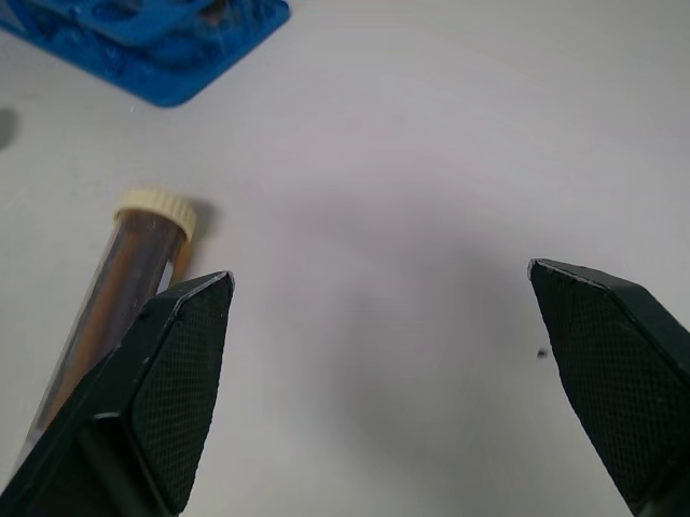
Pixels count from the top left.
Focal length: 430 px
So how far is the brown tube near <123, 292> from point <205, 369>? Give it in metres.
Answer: ~0.11 m
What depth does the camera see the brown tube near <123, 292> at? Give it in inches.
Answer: It's roughly 7 in from the lens.
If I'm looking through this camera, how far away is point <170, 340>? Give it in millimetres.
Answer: It's about 67 mm away.
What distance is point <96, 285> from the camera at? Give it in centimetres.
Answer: 18 cm, roughly.
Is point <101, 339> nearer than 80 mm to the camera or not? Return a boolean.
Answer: False
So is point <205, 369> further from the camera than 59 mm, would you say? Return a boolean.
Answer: True
